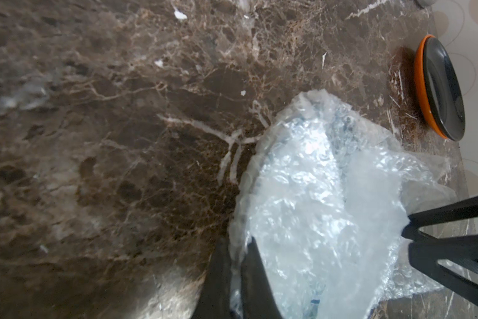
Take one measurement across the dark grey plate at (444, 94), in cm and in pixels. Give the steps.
True span ≈ 14.1 cm
Edges: (424, 37), (450, 139)
Span in pixels = √((450 − 424)² + (139 − 37)²) = 105 px
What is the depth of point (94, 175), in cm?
9.2
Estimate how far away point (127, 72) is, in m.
0.104
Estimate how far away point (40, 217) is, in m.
0.081
